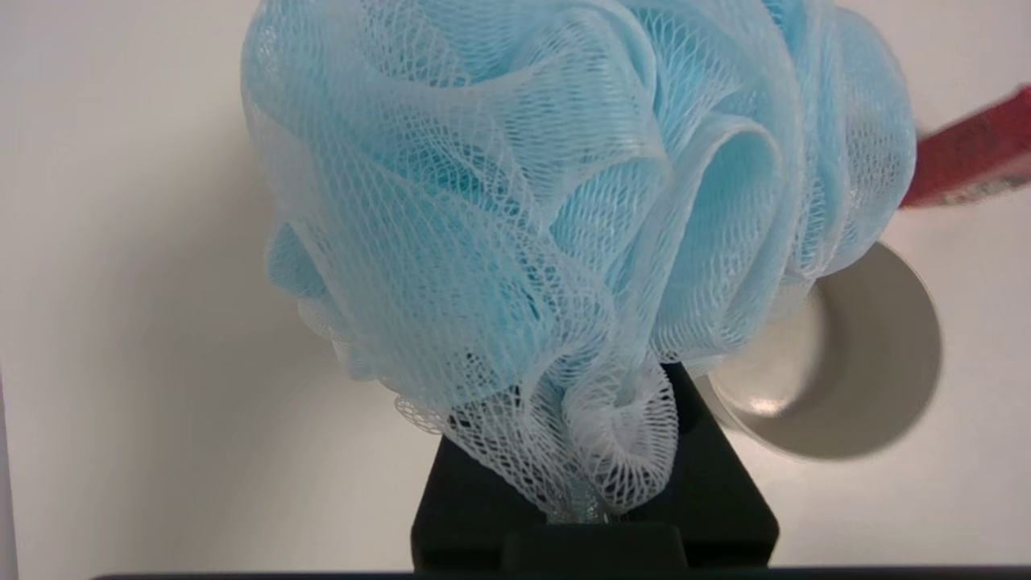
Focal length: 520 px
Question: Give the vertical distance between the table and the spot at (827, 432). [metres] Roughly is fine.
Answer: It's 0.03 m up.

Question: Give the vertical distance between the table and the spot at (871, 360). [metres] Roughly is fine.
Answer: It's 0.03 m up.

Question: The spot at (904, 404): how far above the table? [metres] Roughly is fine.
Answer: Its height is 0.05 m.

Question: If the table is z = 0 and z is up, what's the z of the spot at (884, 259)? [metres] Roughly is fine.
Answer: Its height is 0.05 m.

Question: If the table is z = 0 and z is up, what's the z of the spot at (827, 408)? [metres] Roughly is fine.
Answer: It's 0.02 m up.

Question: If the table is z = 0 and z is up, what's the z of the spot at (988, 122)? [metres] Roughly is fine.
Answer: Its height is 0.08 m.

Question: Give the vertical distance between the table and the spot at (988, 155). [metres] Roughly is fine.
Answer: Its height is 0.07 m.

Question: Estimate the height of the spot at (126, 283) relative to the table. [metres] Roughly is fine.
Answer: It's 0.00 m up.

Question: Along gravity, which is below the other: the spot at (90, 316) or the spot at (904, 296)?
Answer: It's the spot at (90, 316).

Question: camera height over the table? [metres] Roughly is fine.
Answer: It's 0.31 m up.

